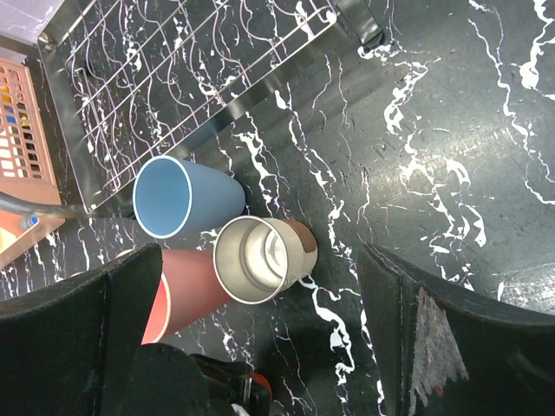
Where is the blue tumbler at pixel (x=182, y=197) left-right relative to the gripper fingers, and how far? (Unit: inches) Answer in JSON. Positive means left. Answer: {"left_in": 3.7}
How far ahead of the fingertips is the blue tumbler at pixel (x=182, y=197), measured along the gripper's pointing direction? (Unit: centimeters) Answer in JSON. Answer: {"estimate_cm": 16.8}
